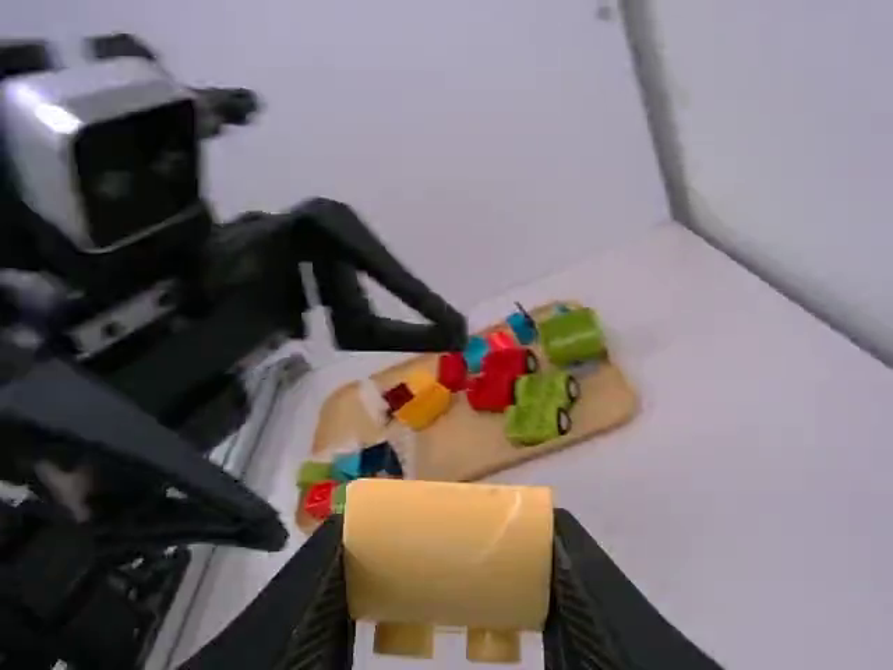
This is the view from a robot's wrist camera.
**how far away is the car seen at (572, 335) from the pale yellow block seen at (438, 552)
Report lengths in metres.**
0.54

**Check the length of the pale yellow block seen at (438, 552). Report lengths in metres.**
0.03

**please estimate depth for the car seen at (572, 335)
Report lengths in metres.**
0.60

